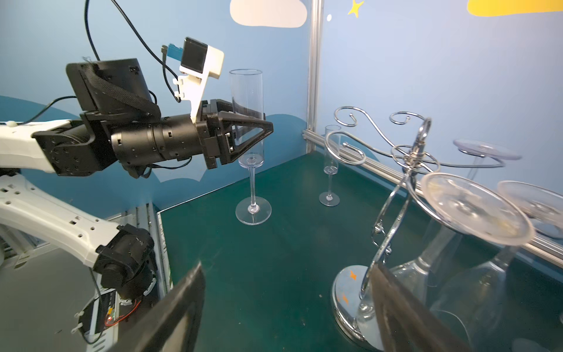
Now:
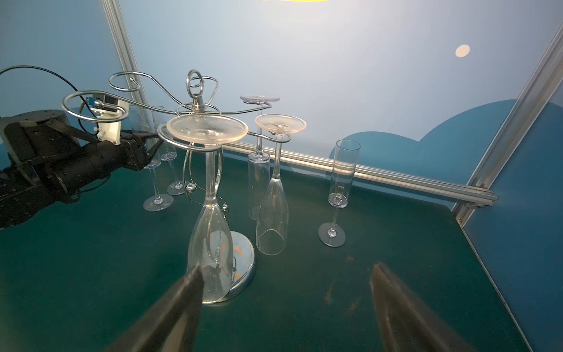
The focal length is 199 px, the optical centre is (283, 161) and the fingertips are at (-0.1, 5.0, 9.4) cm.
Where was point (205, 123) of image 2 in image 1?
[460, 193]
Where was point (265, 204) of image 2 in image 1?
[463, 285]
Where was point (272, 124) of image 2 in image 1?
[525, 200]
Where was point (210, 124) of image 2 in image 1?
[466, 196]
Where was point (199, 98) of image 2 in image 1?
[422, 146]
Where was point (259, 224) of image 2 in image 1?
[443, 301]
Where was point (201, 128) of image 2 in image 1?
[451, 197]
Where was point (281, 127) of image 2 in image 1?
[544, 210]
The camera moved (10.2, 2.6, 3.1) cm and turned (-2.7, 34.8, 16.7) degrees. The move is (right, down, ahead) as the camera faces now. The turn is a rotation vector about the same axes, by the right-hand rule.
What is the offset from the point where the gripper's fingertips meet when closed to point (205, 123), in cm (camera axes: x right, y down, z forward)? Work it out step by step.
Same point in image 1: (460, 193)
Lens distortion: small
Corrected for the turn = (460, 193) rotated by (2.7, -34.8, -16.7) degrees = (308, 153)
Parallax in x = 308 − 205 = 103 px
Pixels from centre = 308 − 283 = 25 px
Depth = (focal length × move right − pixels from centre × move ahead) ÷ parallax = (199 × 10.2 − 25 × 3.1) ÷ 103 = (2029.8 − 77.5) ÷ 103 = 1952.3 ÷ 103 = 19.0 cm
Right of the camera ≈ -7.4 cm
Down from the camera ≈ -3.4 cm
From the fingertips = (right, down, depth) − fingertips = (-7.4, -3.4, 19.0) − (-0.1, 5.0, 9.4) = (-7.3, -8.4, 9.6) cm
Between the fingers? no
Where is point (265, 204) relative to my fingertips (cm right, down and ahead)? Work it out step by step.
Same point in image 1: (463, 285)
Lens distortion: small
Corrected for the turn = (463, 285) rotated by (2.7, -34.8, -16.7) degrees = (325, 215)
Parallax in x = 325 − 265 = 60 px
Pixels from centre = 325 − 283 = 42 px
Depth = (focal length × move right − pixels from centre × move ahead) ÷ parallax = (199 × 10.2 − 42 × 3.1) ÷ 60 = (2029.8 − 130.2) ÷ 60 = 1899.6 ÷ 60 = 31.7 cm
Right of the camera ≈ -2.8 cm
Down from the camera ≈ 6.4 cm
From the fingertips = (right, down, depth) − fingertips = (-2.8, 6.4, 31.7) − (-0.1, 5.0, 9.4) = (-2.7, 1.4, 22.3) cm
Between the fingers? no
